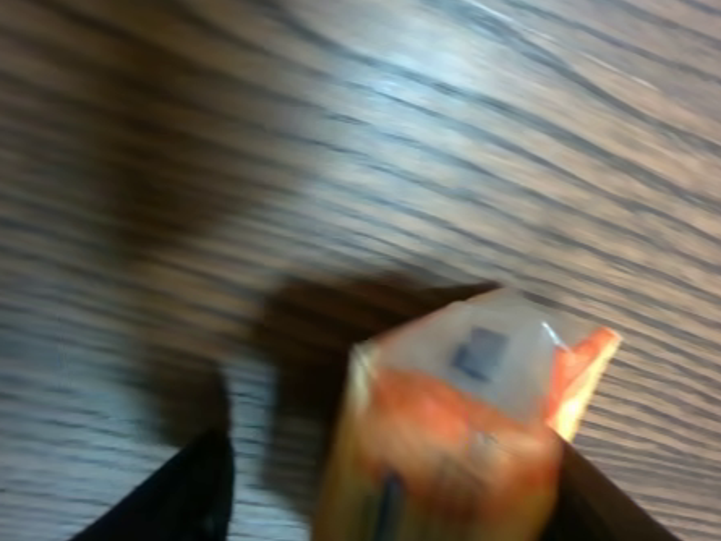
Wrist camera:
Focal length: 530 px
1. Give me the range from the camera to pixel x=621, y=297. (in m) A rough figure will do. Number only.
0.11
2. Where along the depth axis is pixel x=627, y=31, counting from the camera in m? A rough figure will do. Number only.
0.09
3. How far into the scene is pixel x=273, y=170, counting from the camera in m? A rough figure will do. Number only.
0.09
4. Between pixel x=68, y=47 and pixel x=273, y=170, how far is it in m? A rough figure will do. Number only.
0.03
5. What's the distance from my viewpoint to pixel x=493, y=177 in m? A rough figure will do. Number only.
0.10
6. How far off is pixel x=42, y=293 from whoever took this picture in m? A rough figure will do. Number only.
0.09
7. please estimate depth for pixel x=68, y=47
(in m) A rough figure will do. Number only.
0.08
